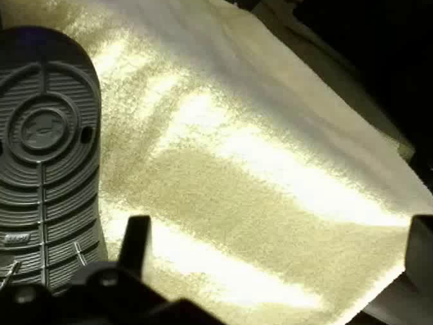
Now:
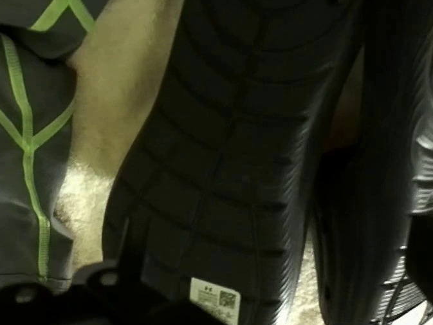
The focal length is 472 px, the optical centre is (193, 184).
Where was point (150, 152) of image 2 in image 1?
out of view
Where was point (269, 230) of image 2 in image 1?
out of view
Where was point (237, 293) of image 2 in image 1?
out of view
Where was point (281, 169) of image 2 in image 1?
out of view
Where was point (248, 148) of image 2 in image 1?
out of view
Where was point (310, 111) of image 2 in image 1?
out of view
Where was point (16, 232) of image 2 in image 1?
out of view
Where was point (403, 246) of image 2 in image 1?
out of view
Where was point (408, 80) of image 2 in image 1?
out of view
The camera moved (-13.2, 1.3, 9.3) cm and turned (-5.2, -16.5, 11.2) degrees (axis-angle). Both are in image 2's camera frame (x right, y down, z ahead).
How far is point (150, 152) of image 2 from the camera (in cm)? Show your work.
Match in image 1: out of view, so can't triangulate
Depth by eye ≈ 24.3 cm
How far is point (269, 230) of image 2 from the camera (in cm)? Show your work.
Match in image 1: out of view, so can't triangulate
Depth by eye ≈ 22.6 cm
